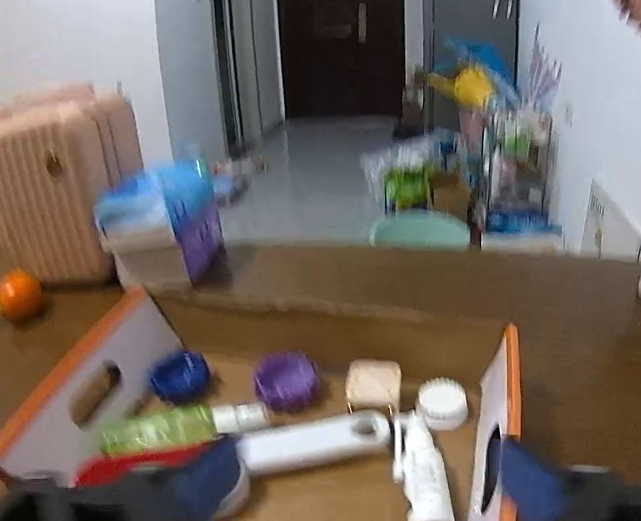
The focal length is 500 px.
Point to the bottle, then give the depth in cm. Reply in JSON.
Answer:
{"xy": [426, 478], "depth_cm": 28.1}

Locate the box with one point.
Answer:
(493, 418)

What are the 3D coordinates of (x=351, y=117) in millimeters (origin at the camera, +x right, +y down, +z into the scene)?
(280, -1387, 4671)

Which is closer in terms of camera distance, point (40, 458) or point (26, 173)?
point (40, 458)

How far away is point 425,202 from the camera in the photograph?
2484 mm

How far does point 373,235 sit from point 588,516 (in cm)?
199.3

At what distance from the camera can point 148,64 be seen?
253.9cm

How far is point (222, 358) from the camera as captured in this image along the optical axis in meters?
0.444

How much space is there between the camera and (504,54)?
8.461ft

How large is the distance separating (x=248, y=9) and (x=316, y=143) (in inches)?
52.30

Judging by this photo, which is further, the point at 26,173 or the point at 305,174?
the point at 305,174

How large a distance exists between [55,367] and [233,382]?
0.686 feet

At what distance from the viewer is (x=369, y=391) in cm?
34.9

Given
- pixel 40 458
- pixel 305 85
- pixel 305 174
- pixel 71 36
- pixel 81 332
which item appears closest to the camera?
pixel 40 458

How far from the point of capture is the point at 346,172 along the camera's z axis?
3.438 meters

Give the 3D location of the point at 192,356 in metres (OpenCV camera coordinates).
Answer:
(-0.113, 0.081, 0.420)

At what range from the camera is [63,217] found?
0.548 m

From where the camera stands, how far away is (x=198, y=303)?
0.429 meters

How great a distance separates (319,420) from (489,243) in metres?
1.387
